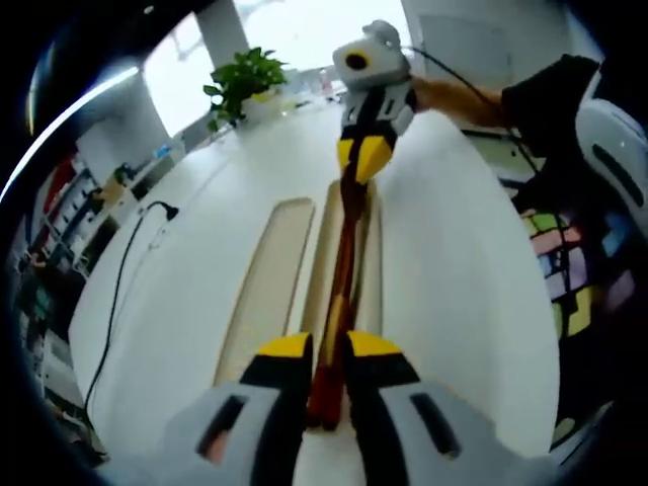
- The point at column 279, row 203 is how far from the camera, in cm? A rough figure will do.
- 27 centimetres
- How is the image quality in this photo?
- The picture is somewhat soft and blurry, with fisheye distortion, dark corners and overexposed windows.
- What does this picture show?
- Two grippers with yellow tips hold a long brown object above a pale, narrow case on a white table, with a leafy green plant in the background.
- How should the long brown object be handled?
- Hold it gently near both ends and keep it steady while moving it.
